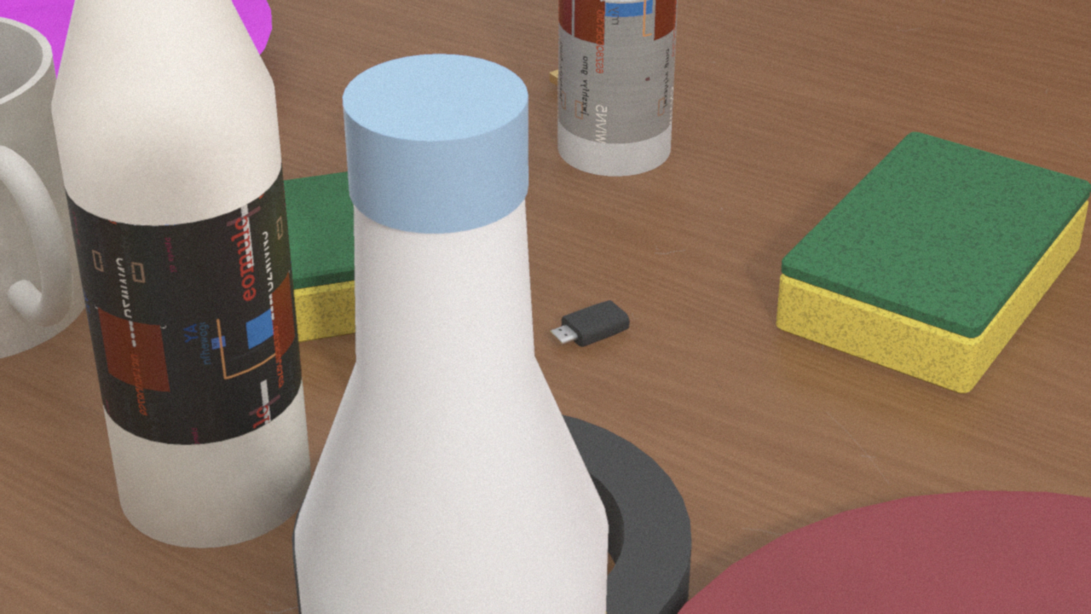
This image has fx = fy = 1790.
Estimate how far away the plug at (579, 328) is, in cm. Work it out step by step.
Actual span ~ 2.8 cm
Opposite edges: (553, 338), (625, 312)
Apparent span = sqrt((625 - 553)**2 + (338 - 312)**2) = 77 px
Depth = focal length * actual span / apparent span = 1790 * 2.8 / 77 = 65.1 cm
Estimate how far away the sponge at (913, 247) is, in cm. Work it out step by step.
Actual span ~ 8.3 cm
Opposite edges: (825, 216), (1043, 294)
Apparent span = sqrt((1043 - 825)**2 + (294 - 216)**2) = 232 px
Depth = focal length * actual span / apparent span = 1790 * 8.3 / 232 = 64.0 cm
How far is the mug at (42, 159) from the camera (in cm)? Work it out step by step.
Actual span ~ 10.6 cm
Opposite edges: (42, 36), (42, 342)
Apparent span = 342 - 36 = 306 px
Depth = focal length * actual span / apparent span = 1790 * 10.6 / 306 = 62.0 cm
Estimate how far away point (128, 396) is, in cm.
51.4
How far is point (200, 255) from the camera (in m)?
0.484
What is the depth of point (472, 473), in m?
0.311
